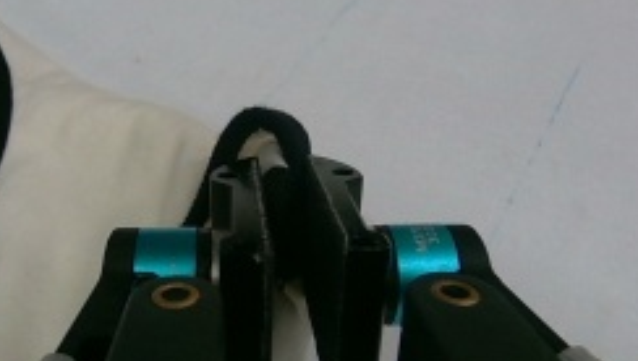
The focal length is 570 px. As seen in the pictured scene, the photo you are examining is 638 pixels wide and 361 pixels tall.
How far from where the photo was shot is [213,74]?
17.4 centimetres

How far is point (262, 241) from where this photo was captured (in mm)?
82

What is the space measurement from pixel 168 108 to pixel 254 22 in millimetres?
45

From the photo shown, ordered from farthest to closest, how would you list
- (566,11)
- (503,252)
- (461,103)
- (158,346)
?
(566,11) → (461,103) → (503,252) → (158,346)

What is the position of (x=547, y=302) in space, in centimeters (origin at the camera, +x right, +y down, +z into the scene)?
(5.3, 2.9, 14.3)

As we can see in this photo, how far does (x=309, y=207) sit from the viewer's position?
0.328ft

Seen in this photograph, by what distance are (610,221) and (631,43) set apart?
68 mm

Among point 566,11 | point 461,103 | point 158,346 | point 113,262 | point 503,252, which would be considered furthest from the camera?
point 566,11

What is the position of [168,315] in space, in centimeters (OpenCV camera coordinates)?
(-1.8, 1.6, 6.5)

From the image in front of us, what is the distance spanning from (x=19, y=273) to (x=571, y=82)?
16.5 centimetres

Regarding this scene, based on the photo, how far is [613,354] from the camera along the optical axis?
0.14m

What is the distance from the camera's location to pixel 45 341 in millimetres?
123

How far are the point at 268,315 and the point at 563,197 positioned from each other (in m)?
0.11

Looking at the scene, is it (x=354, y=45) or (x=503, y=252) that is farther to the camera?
(x=354, y=45)

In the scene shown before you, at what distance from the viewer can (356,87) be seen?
176 millimetres

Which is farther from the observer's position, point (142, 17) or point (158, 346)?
point (142, 17)

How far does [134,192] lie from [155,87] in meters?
0.04

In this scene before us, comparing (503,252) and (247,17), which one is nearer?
(503,252)

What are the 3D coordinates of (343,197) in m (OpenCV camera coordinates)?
(0.004, 0.003, 0.093)

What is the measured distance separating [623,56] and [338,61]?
0.09 metres

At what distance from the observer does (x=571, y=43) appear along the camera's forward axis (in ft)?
0.63

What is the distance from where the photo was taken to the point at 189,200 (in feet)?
0.47

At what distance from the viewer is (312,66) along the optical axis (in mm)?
179
